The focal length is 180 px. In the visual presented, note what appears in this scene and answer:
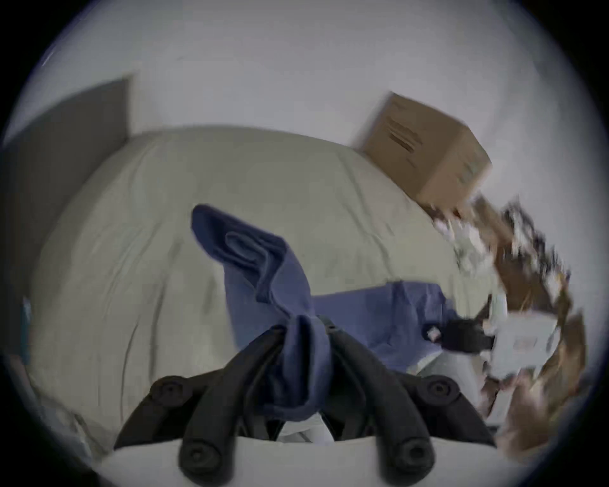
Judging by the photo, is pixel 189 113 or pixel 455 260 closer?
pixel 455 260

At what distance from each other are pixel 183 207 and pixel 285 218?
9.87 inches

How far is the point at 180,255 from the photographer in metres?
0.287

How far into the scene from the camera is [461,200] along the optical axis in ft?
2.924

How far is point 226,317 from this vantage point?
0.248 m

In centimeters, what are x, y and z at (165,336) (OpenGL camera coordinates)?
(-21.0, -13.9, -19.5)

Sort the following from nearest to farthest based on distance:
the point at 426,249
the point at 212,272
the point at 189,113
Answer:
the point at 212,272 → the point at 426,249 → the point at 189,113

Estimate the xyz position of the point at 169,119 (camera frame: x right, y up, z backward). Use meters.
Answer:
(-0.735, 0.681, -0.639)

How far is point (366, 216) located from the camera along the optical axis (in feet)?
1.785

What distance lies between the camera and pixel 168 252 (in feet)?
0.925

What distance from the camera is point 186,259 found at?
0.287 metres

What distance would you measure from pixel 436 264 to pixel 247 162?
73.2cm

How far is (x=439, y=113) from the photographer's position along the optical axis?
1.833 feet

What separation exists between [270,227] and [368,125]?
110.5 cm

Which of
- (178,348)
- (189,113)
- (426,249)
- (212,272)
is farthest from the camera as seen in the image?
(189,113)

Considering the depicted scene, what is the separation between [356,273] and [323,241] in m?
0.106

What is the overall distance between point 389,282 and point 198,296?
1.286ft

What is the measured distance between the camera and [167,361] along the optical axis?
0.174 m

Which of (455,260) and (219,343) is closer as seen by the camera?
(219,343)

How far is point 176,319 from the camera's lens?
0.714ft

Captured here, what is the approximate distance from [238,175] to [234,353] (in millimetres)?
477

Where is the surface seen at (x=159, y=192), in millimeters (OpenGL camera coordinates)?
(-389, 138, -367)
